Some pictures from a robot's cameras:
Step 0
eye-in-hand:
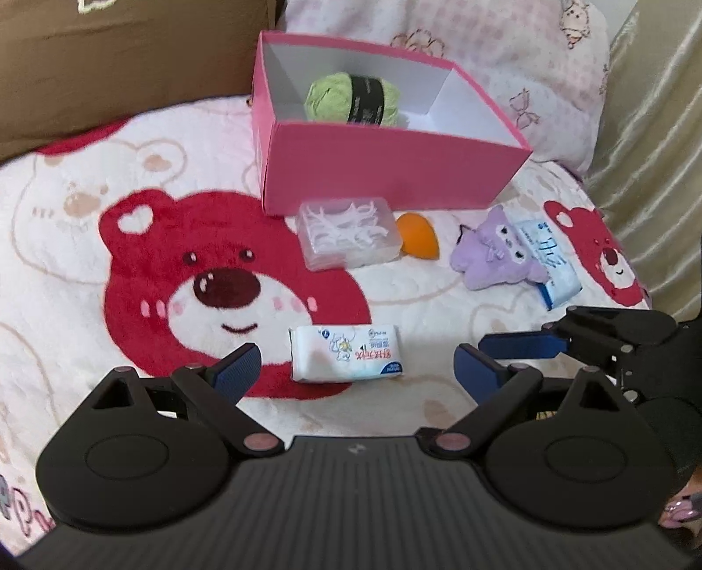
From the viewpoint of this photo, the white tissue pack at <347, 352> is 9.3 inches away.
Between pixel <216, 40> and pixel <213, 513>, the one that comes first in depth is pixel <213, 513>.
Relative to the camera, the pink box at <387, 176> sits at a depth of 11.5 inches.
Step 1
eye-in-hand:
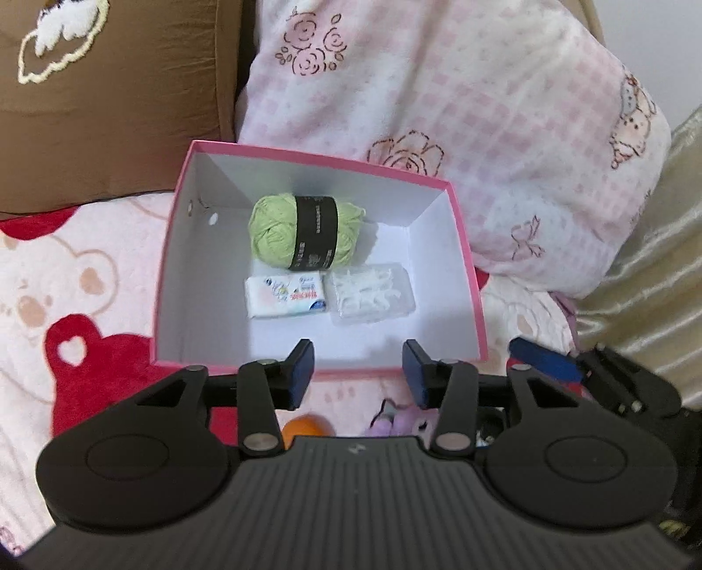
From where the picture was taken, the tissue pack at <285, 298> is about 12.9 inches away.
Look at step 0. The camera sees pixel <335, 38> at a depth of 13.0 inches.
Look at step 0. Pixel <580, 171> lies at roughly 22.0 inches from the camera.
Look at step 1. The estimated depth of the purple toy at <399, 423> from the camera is 12.2 inches.
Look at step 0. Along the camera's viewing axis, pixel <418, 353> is 10.6 inches out.
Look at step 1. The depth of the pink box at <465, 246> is 12.9 inches.
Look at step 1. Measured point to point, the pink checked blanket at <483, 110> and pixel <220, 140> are 11.4 inches apart.
